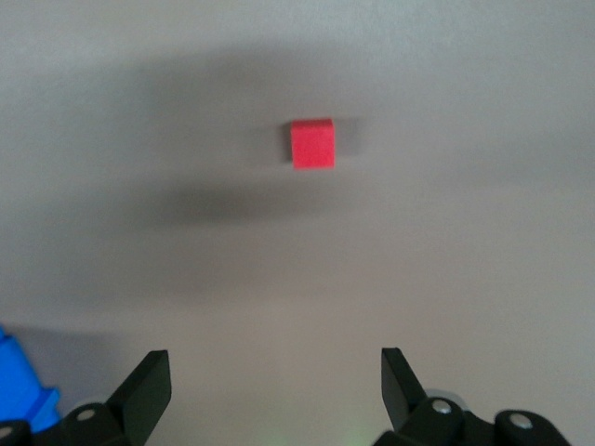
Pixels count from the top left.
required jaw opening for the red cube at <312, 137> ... 35 mm.
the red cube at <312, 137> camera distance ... 300 mm.
